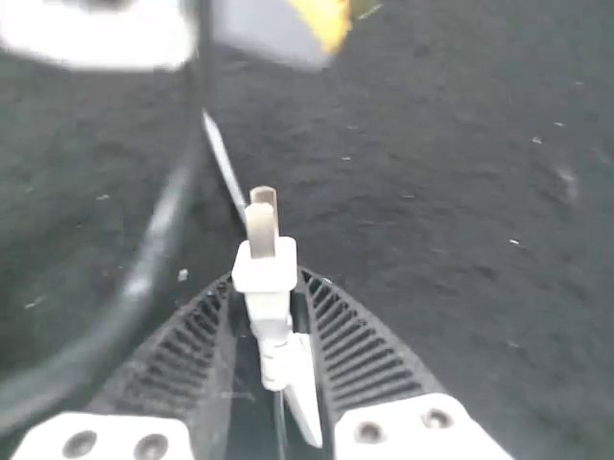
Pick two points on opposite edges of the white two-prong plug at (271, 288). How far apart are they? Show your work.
True size ≈ 1.4 cm
Edge pixels: (235, 288), (293, 288)
Apparent size = 293 - 235 = 58 px
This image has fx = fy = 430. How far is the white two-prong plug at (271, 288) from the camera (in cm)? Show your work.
Distance = focal length * true size / apparent size = 430 * 1.4 / 58 = 10.4 cm
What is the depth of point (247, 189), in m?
0.175
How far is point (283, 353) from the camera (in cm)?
12.0
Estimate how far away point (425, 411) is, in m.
0.078
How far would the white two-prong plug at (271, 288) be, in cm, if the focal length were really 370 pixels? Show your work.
Distance = focal length * true size / apparent size = 370 * 1.4 / 58 = 8.9 cm
